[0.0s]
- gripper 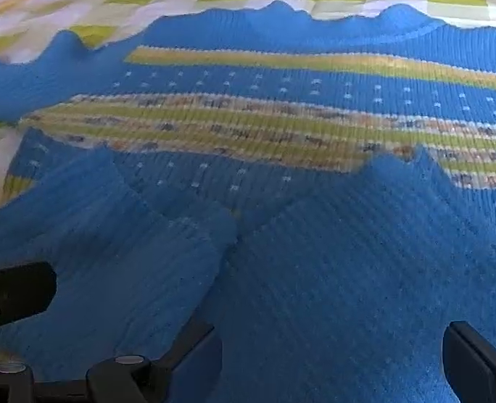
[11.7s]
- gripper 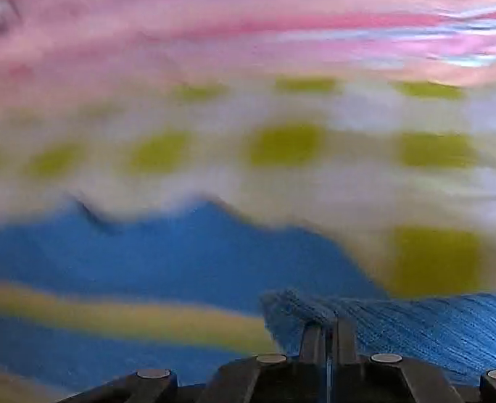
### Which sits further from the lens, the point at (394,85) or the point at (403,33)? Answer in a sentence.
The farther one is the point at (403,33).

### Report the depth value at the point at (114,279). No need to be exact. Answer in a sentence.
That's 325 mm.

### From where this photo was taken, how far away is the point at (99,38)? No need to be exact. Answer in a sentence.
It's about 733 mm away.

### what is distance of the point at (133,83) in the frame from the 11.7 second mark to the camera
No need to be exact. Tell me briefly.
Maybe 572 mm.

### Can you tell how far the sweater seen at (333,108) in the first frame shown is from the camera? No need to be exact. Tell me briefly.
Around 318 mm.

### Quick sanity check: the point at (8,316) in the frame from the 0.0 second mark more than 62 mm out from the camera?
Yes.

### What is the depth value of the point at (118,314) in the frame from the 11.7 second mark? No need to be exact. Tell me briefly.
304 mm from the camera.

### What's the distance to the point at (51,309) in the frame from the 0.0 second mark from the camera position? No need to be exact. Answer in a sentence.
The point at (51,309) in the frame from the 0.0 second mark sits about 235 mm away.

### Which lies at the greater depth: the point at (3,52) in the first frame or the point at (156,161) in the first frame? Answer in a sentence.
The point at (3,52) in the first frame is the farther one.

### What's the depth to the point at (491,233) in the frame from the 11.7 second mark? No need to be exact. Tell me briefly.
298 mm or so.

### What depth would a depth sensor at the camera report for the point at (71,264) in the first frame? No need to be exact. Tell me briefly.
Around 248 mm.

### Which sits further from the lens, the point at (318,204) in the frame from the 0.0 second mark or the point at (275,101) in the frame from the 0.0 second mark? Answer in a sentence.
The point at (275,101) in the frame from the 0.0 second mark is more distant.

